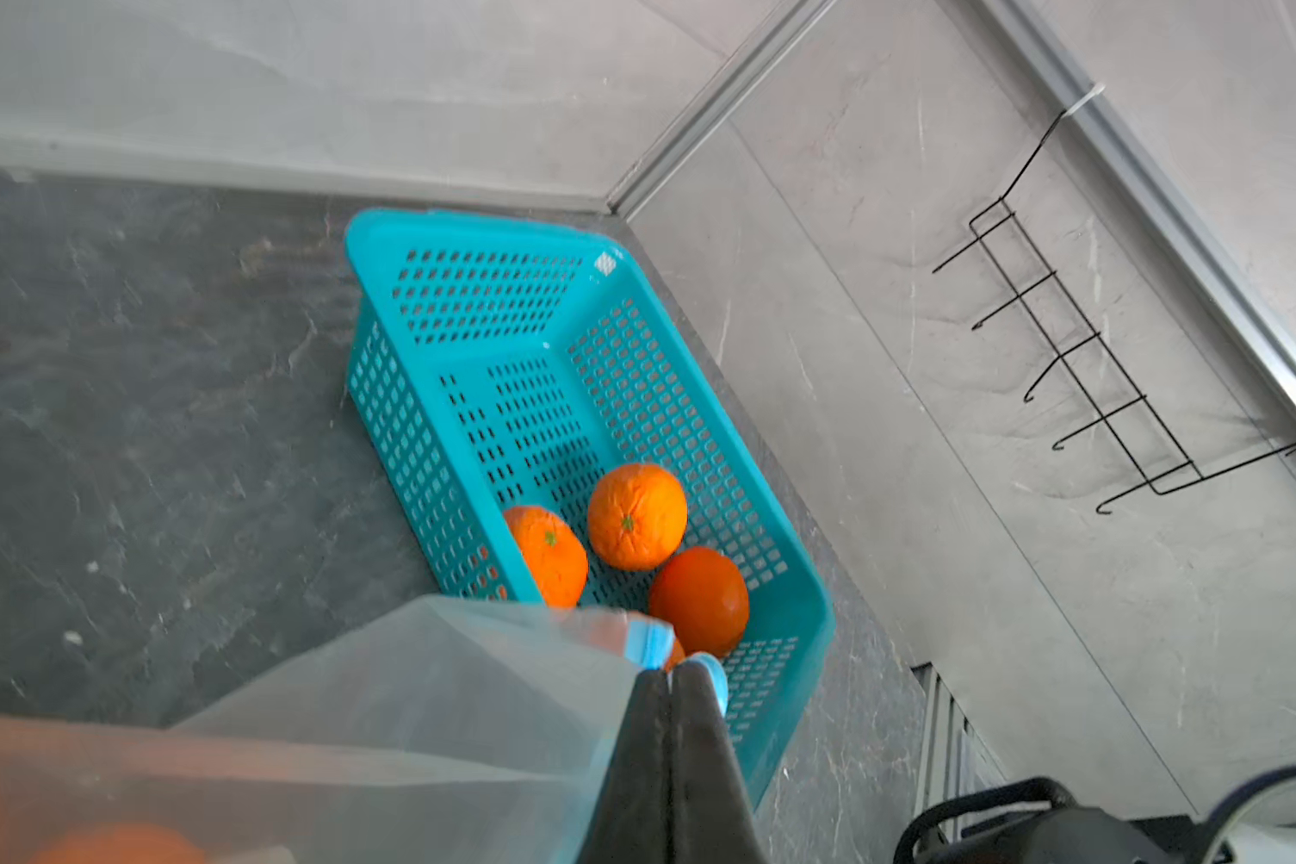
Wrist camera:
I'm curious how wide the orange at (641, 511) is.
I'd say 7 cm.
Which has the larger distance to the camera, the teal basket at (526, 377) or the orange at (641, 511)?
The farther one is the teal basket.
